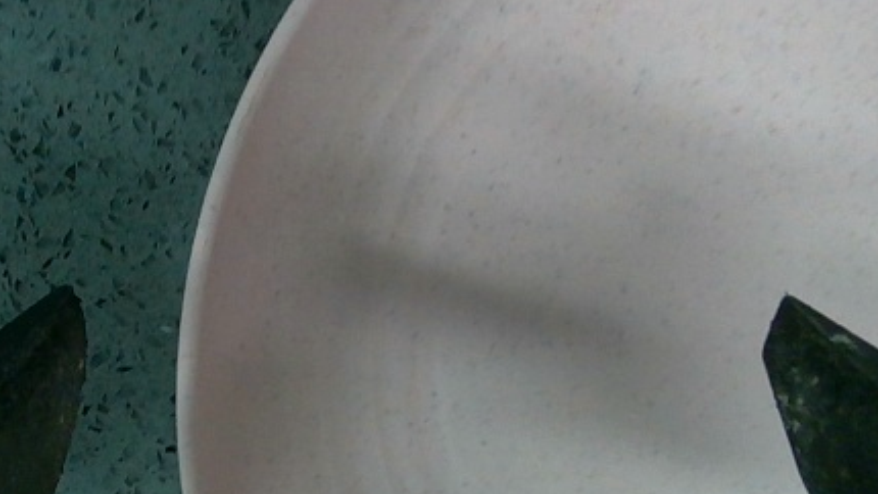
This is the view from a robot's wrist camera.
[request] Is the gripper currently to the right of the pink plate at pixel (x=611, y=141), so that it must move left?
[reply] No.
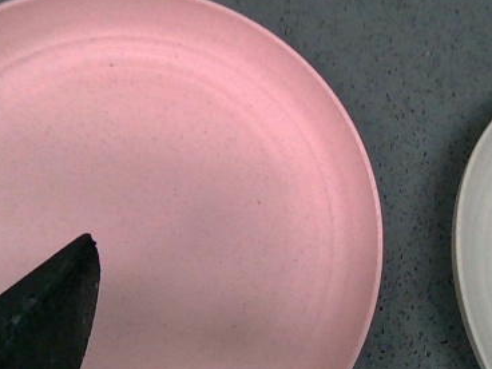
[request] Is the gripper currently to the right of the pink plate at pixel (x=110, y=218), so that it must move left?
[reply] Yes.
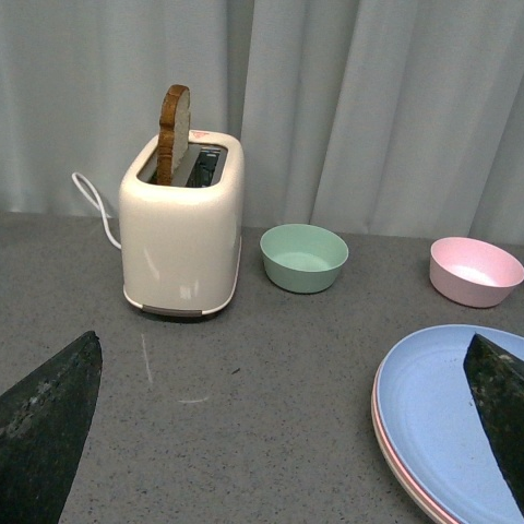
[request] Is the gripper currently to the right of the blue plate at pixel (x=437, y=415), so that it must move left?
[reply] No.
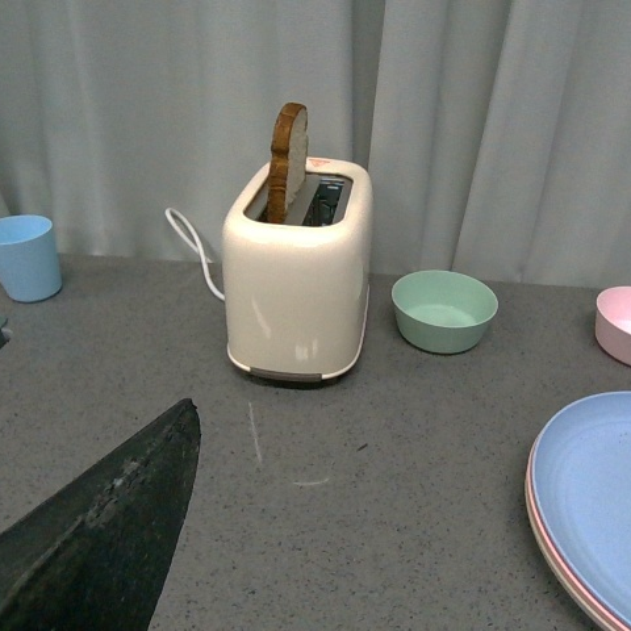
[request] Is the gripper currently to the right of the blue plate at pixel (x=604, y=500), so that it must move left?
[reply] No.
